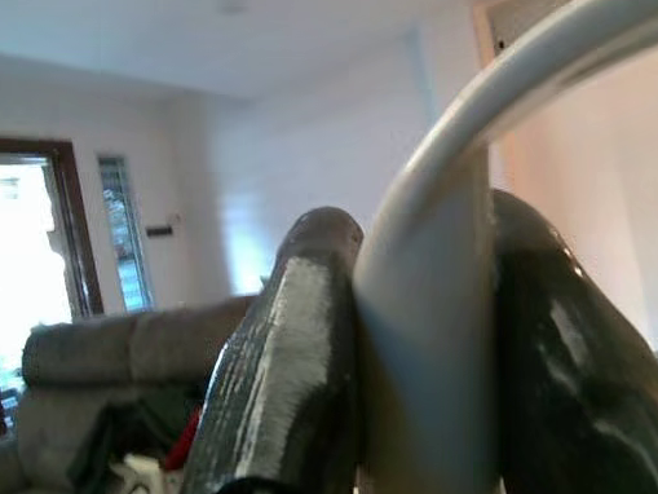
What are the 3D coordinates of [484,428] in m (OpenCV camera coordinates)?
(0.020, 0.023, 0.067)

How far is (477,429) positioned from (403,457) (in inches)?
0.41

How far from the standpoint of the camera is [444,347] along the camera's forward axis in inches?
2.53

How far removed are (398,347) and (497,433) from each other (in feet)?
0.056

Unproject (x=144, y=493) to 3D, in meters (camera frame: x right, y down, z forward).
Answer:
(-0.349, 0.465, 1.020)

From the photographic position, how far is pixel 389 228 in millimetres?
64

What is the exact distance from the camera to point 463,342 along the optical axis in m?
0.064

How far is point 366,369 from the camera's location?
6.8cm

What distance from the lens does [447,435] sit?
67mm

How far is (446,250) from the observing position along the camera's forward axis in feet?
0.205

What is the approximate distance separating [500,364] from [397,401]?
0.014 m

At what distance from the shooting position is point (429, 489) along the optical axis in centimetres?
7.0

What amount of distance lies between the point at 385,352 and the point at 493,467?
0.021m

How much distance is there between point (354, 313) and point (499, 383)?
20 mm

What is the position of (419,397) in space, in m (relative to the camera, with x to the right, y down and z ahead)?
(0.011, 0.019, 0.067)

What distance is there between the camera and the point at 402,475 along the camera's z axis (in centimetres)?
7.1

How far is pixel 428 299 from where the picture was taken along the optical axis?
0.208ft
